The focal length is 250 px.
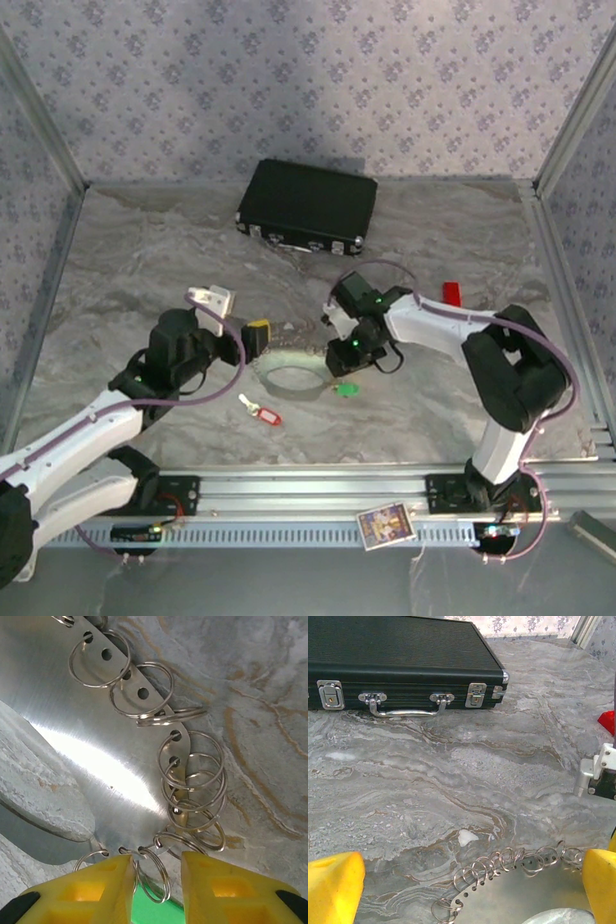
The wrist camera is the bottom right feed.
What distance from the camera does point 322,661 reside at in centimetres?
30.7

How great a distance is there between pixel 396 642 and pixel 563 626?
1.875 ft

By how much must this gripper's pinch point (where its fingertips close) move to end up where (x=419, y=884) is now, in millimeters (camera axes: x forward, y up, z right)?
(137, -70, -43)

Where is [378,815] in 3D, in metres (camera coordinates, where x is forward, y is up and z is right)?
(0.267, -0.048, -0.087)

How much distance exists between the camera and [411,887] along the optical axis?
228 mm

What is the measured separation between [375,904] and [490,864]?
0.364 feet

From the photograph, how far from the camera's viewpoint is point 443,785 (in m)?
0.306

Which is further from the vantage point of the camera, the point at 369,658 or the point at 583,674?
the point at 583,674

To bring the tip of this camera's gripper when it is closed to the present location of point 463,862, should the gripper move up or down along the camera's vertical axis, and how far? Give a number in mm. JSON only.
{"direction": "down", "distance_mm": 57}

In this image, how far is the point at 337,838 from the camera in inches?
9.62

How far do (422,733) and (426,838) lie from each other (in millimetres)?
159

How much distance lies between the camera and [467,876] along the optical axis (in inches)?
9.51

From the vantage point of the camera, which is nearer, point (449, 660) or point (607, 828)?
point (607, 828)

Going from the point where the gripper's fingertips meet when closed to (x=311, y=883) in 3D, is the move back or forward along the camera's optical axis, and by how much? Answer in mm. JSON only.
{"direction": "back", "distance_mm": 23}

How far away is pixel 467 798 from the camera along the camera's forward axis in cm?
29.9

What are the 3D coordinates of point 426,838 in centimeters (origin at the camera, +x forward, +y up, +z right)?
(25.9, -7.0, -3.6)

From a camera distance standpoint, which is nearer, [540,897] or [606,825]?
[540,897]

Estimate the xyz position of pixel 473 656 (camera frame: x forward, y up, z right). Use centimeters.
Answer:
(38.8, 17.6, 1.8)

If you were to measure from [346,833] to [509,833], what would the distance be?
0.169m

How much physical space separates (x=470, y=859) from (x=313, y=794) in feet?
0.589

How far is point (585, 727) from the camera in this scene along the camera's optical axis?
439 mm

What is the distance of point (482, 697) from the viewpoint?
0.378 meters

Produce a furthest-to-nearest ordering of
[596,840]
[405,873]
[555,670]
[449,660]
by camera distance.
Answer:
[555,670] > [449,660] > [596,840] > [405,873]

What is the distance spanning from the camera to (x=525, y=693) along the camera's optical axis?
478mm

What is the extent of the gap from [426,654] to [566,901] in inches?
14.05

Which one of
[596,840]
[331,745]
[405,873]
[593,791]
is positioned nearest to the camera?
[593,791]

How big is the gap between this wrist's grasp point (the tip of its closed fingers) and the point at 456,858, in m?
0.168
